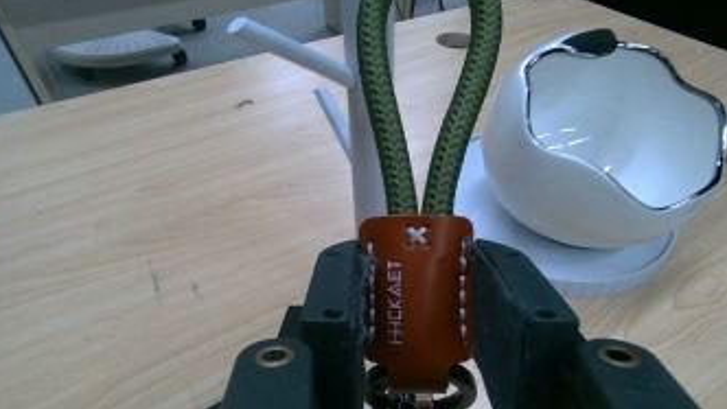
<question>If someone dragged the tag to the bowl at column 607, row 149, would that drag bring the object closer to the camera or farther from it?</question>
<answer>Farther</answer>
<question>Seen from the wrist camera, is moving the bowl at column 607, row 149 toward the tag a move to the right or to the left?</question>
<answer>Left</answer>
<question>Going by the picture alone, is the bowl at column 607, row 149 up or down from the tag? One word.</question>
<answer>Up</answer>
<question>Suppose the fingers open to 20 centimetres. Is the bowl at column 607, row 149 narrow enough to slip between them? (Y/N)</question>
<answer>Y</answer>
